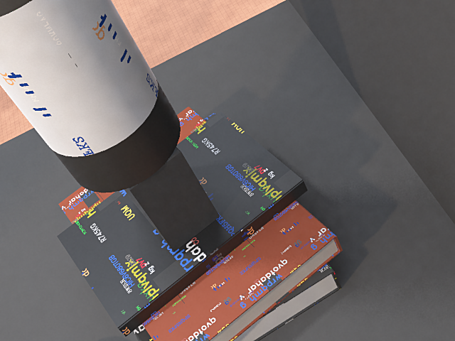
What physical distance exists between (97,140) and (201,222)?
0.125 m

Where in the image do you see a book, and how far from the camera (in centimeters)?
[144, 257], 56.5 centimeters

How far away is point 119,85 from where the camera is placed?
17.85 inches

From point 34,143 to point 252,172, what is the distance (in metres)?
0.326

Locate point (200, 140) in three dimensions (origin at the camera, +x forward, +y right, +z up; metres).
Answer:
(0.629, -0.023, 0.026)

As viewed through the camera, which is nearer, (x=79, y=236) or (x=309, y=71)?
(x=79, y=236)

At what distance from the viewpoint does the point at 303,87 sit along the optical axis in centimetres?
71.3

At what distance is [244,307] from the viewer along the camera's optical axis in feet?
1.705

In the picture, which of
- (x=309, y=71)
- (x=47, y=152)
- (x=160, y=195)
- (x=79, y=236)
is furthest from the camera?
(x=47, y=152)

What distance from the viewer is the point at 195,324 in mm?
525

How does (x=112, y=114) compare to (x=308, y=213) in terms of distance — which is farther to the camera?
(x=308, y=213)

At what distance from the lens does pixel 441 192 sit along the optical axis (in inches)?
21.50

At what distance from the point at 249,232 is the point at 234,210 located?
0.021 meters

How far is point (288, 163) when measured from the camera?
0.656 m

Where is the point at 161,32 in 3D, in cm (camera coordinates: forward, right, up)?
(220.3, -20.0, 42.1)

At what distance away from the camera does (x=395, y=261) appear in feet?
1.814

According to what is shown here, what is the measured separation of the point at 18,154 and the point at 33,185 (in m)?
0.062

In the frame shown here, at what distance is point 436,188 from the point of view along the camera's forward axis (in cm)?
55.5
